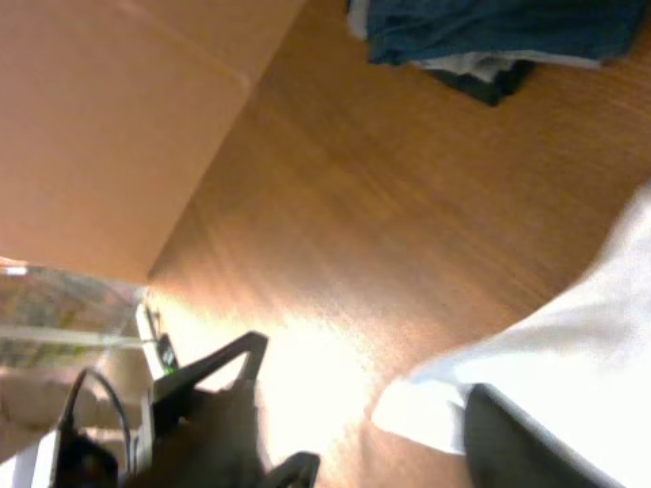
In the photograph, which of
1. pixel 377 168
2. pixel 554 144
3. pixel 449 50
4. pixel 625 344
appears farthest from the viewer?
pixel 377 168

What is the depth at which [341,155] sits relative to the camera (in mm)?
531

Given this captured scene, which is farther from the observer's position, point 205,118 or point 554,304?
point 205,118

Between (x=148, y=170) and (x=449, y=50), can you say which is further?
(x=148, y=170)

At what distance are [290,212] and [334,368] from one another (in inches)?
8.34

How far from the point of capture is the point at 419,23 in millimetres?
393

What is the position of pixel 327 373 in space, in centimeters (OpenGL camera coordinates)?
(0.3, -13.4, -45.5)

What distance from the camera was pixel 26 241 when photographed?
28.71 inches

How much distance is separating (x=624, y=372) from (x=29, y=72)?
2.482 feet

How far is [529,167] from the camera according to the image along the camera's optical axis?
14.15 inches

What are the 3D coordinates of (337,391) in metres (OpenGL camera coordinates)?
(0.013, -0.147, -0.441)

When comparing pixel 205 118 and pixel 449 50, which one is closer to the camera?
pixel 449 50

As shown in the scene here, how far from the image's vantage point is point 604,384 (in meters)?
0.280

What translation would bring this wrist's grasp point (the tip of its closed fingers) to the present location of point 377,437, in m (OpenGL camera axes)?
(0.041, -0.140, -0.300)

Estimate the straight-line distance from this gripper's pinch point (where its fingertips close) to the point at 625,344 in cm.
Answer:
26.7

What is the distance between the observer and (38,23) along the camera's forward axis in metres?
0.598

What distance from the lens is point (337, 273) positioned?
19.06 inches

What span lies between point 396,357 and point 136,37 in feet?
1.883

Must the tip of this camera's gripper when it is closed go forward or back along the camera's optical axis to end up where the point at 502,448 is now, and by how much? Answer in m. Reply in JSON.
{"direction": "back", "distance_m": 0.031}

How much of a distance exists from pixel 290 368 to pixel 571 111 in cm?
37.6

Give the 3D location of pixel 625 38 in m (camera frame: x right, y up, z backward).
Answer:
(0.227, 0.155, -0.311)

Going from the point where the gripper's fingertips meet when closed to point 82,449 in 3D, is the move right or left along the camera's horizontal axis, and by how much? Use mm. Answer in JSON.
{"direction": "left", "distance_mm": 134}

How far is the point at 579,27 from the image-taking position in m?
0.312

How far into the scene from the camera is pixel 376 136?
1.634ft

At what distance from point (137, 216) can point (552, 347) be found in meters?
0.686

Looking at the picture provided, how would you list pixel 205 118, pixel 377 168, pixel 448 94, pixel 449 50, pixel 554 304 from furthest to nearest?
1. pixel 205 118
2. pixel 377 168
3. pixel 448 94
4. pixel 449 50
5. pixel 554 304

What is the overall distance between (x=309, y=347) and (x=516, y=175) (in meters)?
0.275
